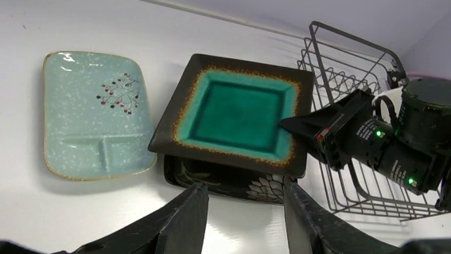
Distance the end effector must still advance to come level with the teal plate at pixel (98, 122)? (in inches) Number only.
8.8
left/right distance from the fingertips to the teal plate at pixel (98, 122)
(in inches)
8.4 left
